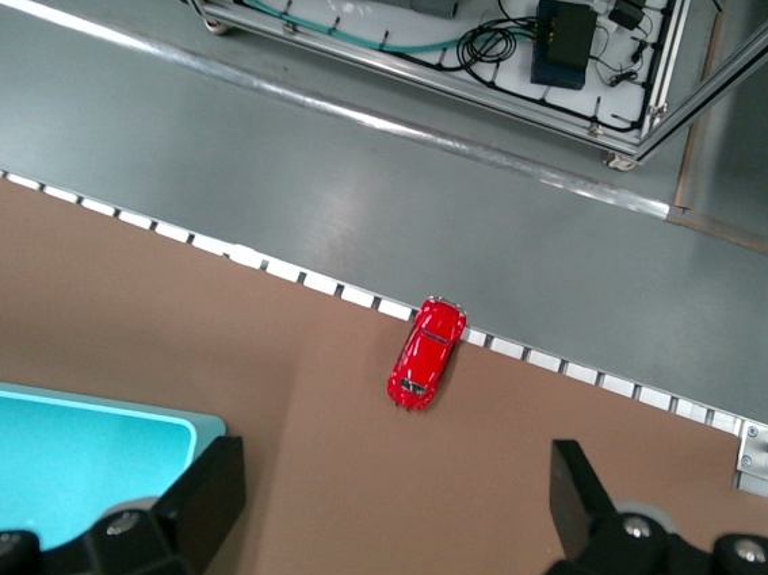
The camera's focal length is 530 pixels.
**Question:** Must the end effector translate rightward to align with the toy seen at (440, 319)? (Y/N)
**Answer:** Y

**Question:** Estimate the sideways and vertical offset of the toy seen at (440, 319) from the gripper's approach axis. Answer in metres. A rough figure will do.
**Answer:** right: 0.02 metres, down: 0.04 metres

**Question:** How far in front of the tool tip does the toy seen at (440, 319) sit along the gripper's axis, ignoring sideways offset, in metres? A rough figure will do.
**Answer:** about 0.34 metres

